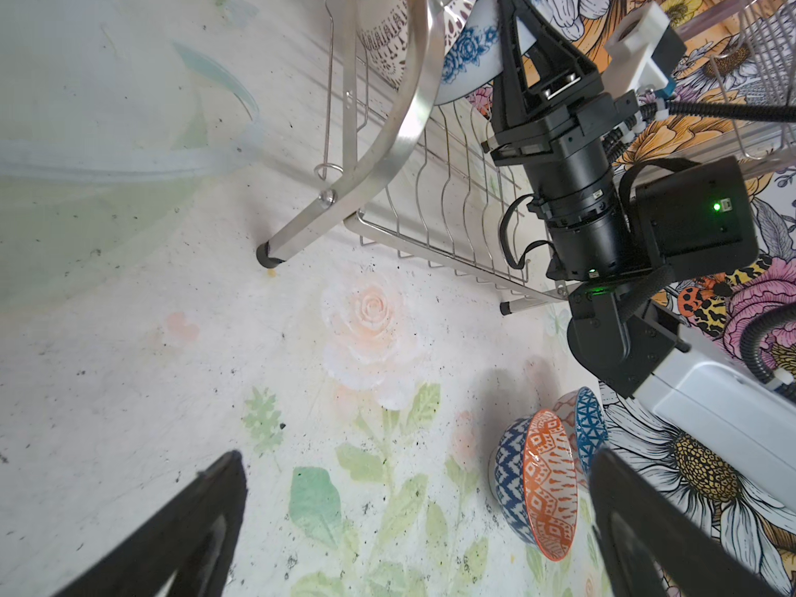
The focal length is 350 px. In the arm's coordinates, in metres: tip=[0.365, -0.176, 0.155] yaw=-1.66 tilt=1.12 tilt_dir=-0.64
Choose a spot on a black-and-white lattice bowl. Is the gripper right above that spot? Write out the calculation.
Black-and-white lattice bowl: pixel (387, 41)
Where the gripper would land: (212, 459)
Offset right in the image ≈ 0.028 m
Offset up in the image ≈ 0.244 m
Image right, in the arm's axes = (cos(yaw), sin(yaw)) = (cos(-1.66), sin(-1.66)) = (-0.089, -0.996)
Image up, in the arm's axes = (-sin(yaw), cos(yaw)) = (0.996, -0.089)
Move = offset right · image right + offset up · image up = 0.028 · (-0.089, -0.996) + 0.244 · (0.996, -0.089) = (0.241, -0.050) m
Goal = tip + move = (0.365, -0.176) + (0.241, -0.050) = (0.606, -0.226) m
Length of the move = √(0.241² + (-0.050)²) = 0.246 m
Lined up (within 0.02 m)? 0.246 ≥ 0.02, so no
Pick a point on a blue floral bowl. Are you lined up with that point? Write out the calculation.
Blue floral bowl: pixel (466, 57)
Where the gripper would land: (212, 459)
Offset right in the image ≈ 0.074 m
Offset up in the image ≈ 0.243 m
Image right, in the arm's axes = (cos(yaw), sin(yaw)) = (cos(-1.66), sin(-1.66)) = (-0.089, -0.996)
Image up, in the arm's axes = (-sin(yaw), cos(yaw)) = (0.996, -0.089)
Move = offset right · image right + offset up · image up = 0.074 · (-0.089, -0.996) + 0.243 · (0.996, -0.089) = (0.235, -0.095) m
Goal = tip + move = (0.365, -0.176) + (0.235, -0.095) = (0.600, -0.271) m
Length of the move = √(0.235² + (-0.095)²) = 0.253 m
Lined up (within 0.02 m)? 0.253 ≥ 0.02, so no
